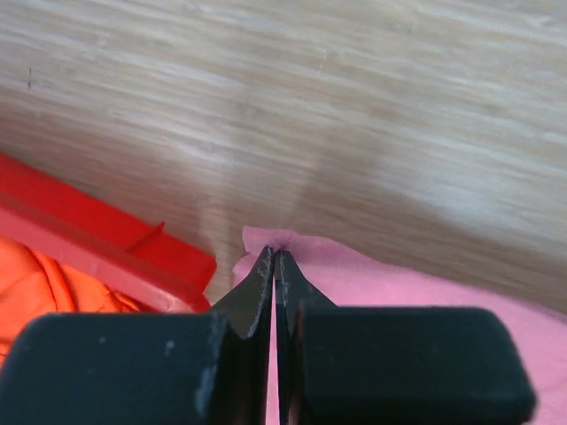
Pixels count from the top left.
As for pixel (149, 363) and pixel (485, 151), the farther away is pixel (485, 151).
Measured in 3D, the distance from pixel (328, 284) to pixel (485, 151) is 0.123 m.
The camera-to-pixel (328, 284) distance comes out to 0.228 m.
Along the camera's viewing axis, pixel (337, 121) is 0.203 m out.
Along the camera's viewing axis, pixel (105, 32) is 0.205 m out.
